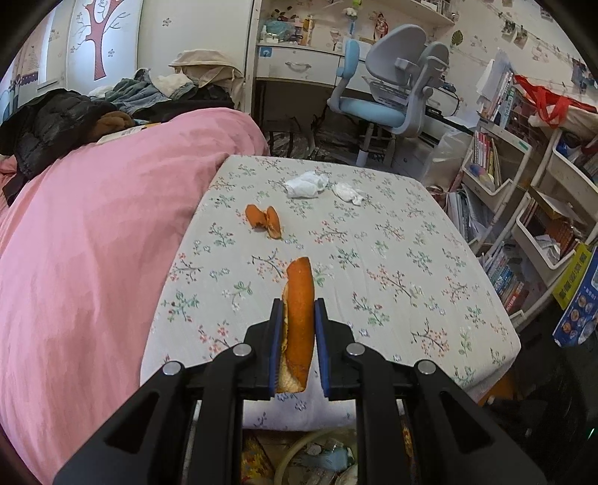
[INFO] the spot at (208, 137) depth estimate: 485 millimeters
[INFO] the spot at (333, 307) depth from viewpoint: 245 millimeters
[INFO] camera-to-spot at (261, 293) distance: 246 millimeters
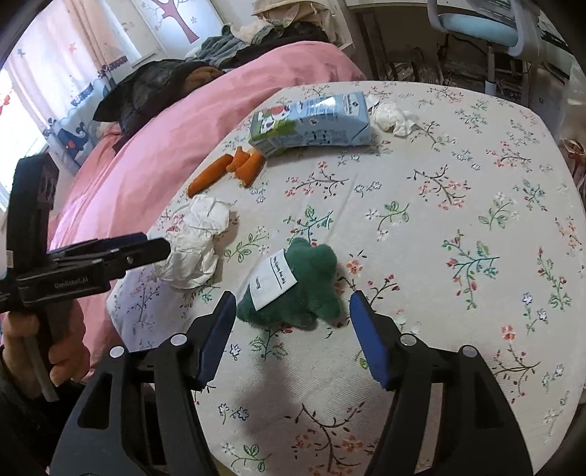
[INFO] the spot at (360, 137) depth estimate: 195 millimeters
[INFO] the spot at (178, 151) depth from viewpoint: 323 millimeters
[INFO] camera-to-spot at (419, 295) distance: 119 millimeters
